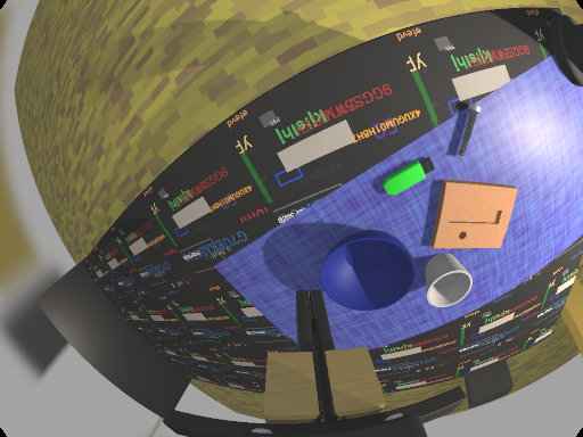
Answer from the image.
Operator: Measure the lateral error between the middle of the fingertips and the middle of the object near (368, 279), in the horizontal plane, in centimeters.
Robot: about 7.5cm
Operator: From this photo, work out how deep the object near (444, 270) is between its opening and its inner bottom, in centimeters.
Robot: about 3.7cm
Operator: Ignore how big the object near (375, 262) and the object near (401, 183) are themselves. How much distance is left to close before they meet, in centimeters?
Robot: about 3.5cm
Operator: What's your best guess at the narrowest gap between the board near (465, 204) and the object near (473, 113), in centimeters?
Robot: about 2.5cm
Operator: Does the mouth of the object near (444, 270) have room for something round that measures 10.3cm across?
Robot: no
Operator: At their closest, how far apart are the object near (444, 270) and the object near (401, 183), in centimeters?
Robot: about 9.4cm
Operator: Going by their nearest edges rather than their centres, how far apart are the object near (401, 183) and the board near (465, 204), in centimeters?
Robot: about 1.7cm
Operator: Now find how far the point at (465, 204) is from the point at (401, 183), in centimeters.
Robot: about 7.5cm
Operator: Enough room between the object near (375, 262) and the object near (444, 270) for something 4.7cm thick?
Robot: no
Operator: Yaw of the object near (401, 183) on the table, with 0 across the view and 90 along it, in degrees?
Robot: about 38°
